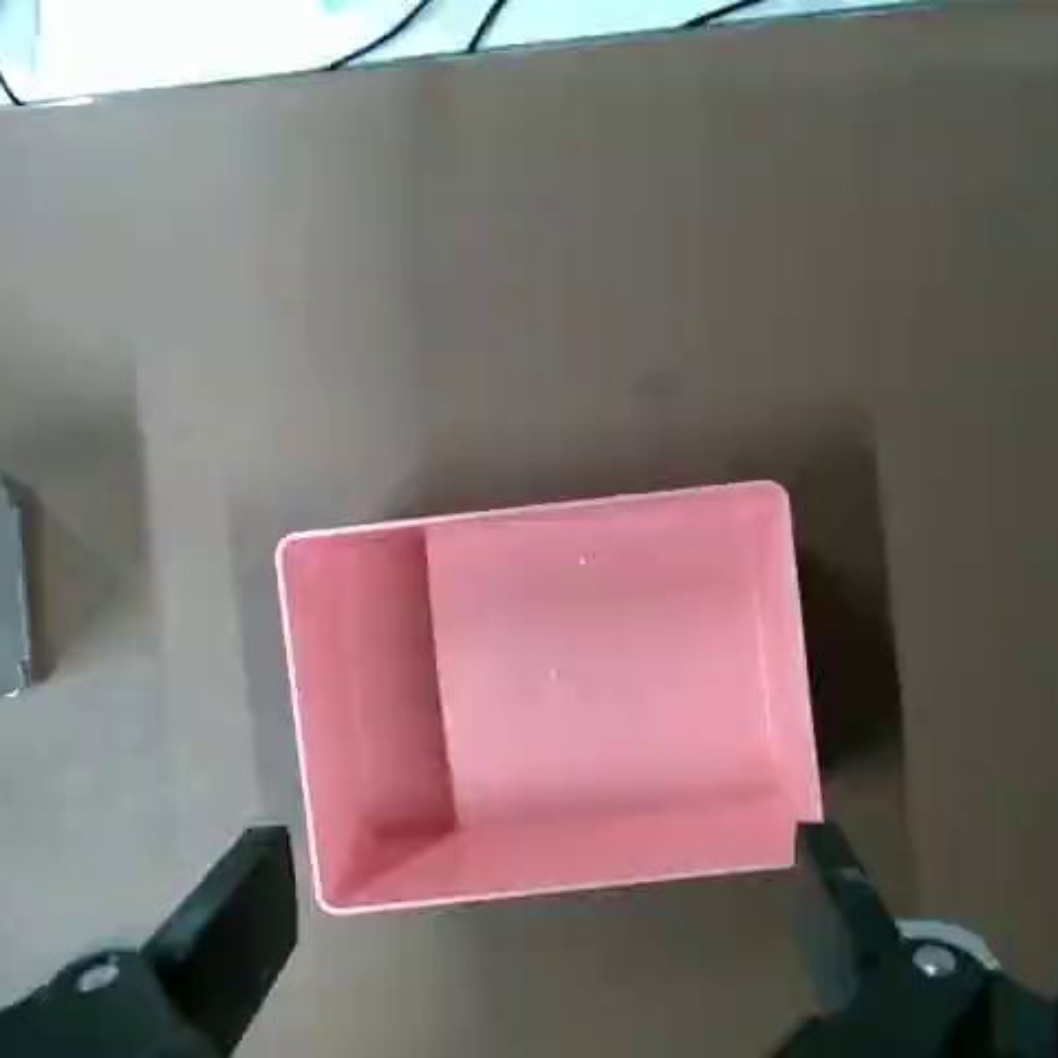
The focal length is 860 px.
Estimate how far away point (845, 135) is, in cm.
61.5
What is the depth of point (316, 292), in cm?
62.3
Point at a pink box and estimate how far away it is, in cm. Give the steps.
Position in the image: (547, 699)
Edges: (530, 509), (572, 890)
Size in pixels = √((572 - 530)² + (890 - 509)²) = 383 px
Real size ≈ 25.6 cm
Distance = focal length × real size / size in pixels = 860 × 25.6 / 383 = 57.5 cm
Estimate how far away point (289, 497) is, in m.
0.624
